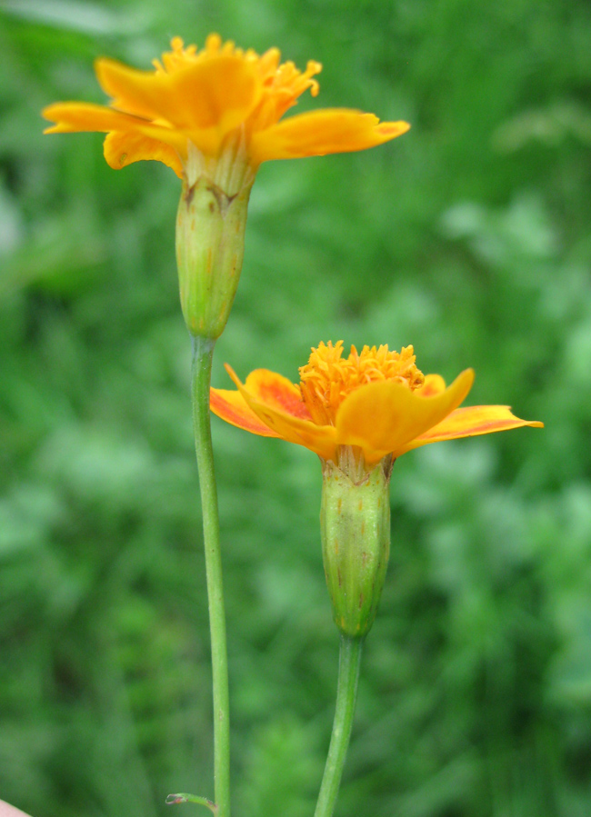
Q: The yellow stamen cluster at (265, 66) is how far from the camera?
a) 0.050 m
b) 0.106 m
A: b
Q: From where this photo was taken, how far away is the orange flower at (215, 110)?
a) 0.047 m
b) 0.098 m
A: b
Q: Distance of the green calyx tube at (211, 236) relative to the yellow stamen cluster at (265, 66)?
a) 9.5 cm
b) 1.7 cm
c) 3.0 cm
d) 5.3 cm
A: b
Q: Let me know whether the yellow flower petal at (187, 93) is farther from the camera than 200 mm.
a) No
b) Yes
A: a
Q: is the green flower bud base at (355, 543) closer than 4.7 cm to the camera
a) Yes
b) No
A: b
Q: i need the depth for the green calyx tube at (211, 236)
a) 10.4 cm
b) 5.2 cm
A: a
